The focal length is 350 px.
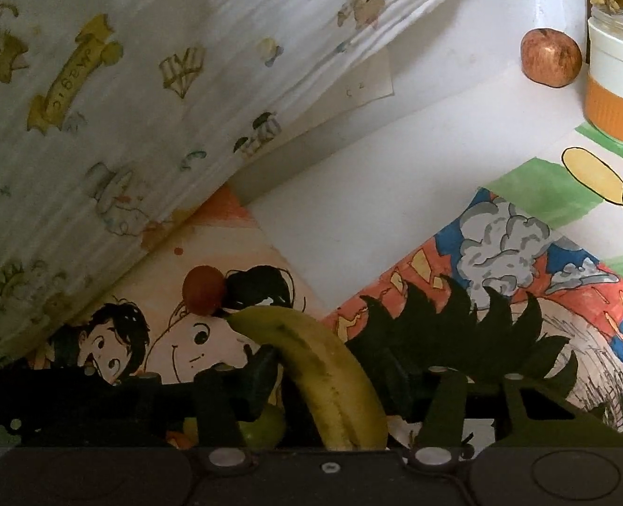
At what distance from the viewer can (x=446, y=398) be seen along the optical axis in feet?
0.244

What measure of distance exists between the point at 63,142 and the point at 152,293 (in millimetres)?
131

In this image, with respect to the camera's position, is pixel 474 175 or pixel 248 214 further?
pixel 248 214

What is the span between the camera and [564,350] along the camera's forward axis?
0.439 feet

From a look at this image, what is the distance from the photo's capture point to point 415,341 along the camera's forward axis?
0.168 metres

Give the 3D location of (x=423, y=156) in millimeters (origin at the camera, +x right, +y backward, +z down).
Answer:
(84, -251, -74)

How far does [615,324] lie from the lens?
4.83 inches

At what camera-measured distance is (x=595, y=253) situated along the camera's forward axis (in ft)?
0.515

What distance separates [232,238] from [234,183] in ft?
0.145

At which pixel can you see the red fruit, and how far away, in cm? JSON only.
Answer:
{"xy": [203, 296], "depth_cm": 20.8}

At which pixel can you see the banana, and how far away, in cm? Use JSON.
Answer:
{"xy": [327, 370], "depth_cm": 12.6}

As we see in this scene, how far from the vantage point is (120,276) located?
0.798ft

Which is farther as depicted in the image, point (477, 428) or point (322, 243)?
point (322, 243)

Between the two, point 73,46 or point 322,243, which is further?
point 322,243

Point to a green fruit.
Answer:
(263, 426)

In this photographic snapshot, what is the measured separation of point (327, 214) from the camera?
24.4 centimetres

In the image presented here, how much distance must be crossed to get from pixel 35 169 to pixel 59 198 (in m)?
0.026

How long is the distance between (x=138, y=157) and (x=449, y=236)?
19.7 cm

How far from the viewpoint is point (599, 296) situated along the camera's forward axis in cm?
13.4

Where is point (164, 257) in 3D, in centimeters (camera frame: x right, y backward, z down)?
(-11.5, -25.7, 0.3)
